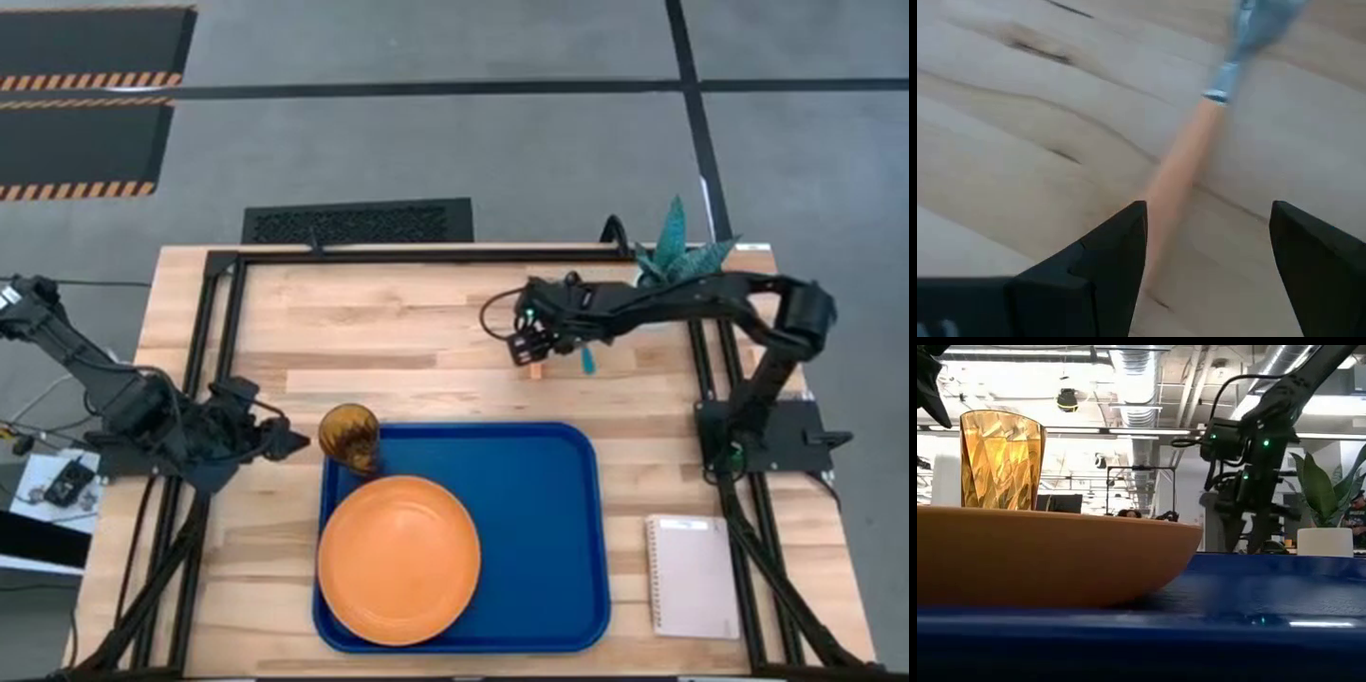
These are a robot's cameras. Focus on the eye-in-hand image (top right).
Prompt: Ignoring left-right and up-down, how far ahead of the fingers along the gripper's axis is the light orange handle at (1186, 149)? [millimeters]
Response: 29mm

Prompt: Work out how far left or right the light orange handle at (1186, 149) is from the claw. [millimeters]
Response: 8mm left

